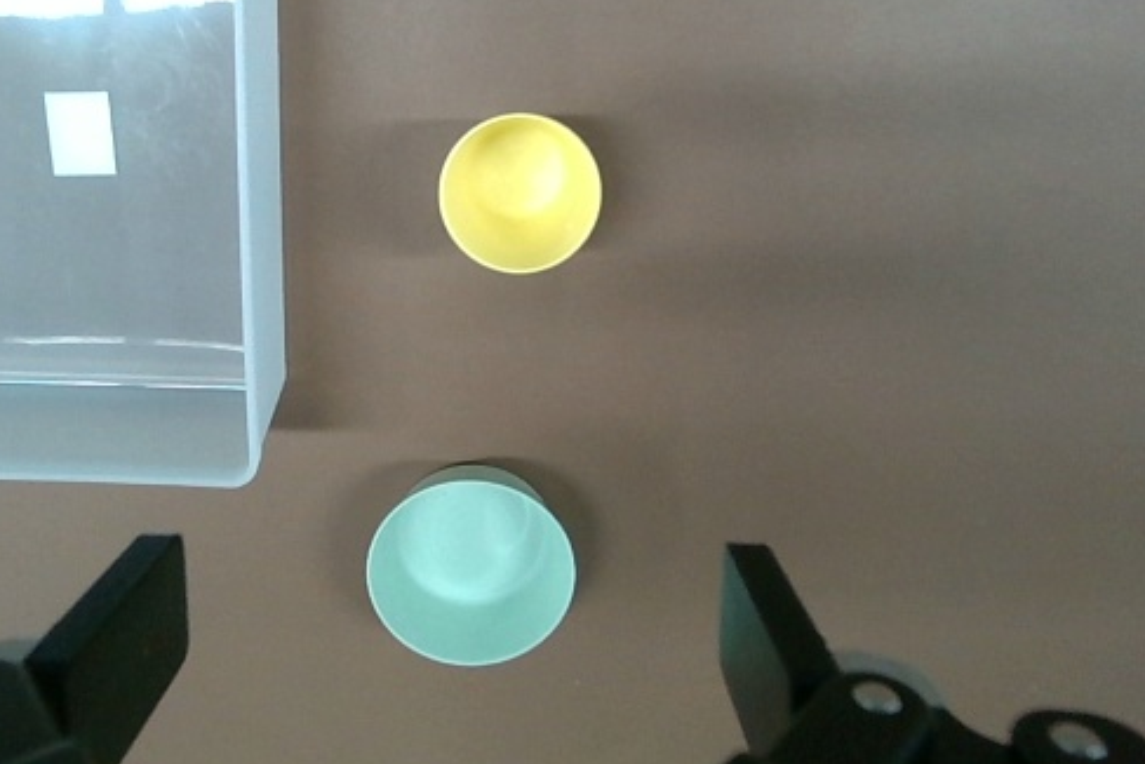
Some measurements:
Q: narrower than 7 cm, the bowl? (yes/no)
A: No
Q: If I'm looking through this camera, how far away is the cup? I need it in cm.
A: 51.3 cm
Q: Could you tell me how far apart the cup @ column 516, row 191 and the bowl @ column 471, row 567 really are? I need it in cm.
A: 23.9 cm
